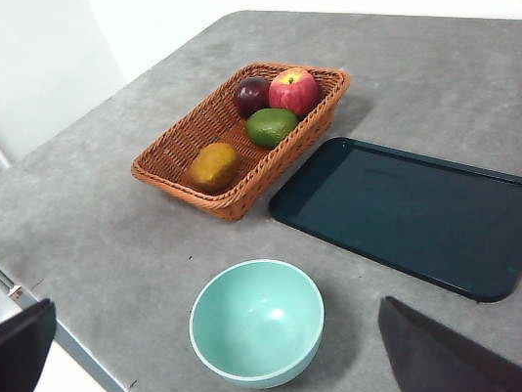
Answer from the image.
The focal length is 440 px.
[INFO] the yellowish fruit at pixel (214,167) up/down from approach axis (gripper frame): Down 8.5 cm.
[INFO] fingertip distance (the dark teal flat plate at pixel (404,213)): 41.4 cm.
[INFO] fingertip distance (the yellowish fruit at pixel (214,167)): 44.5 cm.
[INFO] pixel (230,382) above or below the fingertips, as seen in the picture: Below.
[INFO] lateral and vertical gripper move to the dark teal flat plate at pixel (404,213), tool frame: Right 20.4 cm, down 11.1 cm.
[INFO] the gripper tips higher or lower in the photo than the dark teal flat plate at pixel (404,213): Lower.
